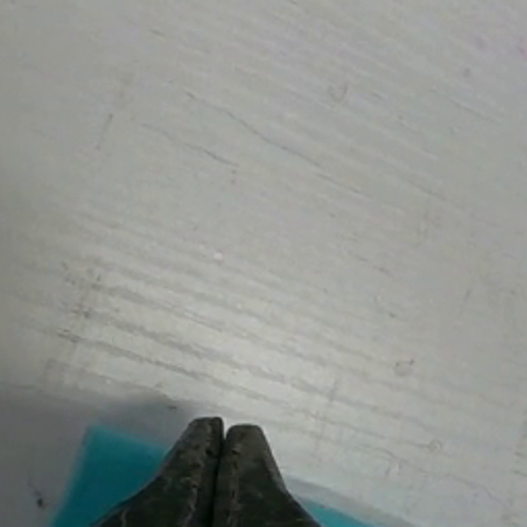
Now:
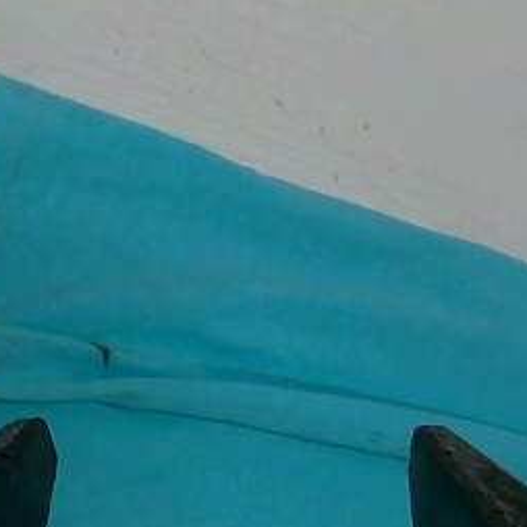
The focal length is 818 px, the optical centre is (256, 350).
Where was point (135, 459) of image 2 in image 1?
out of view
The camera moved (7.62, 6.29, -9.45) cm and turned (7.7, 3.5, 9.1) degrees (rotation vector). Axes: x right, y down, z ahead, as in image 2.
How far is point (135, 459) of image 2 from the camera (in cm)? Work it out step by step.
Match in image 1: out of view, so can't triangulate
Estimated depth ≈ 27.1 cm
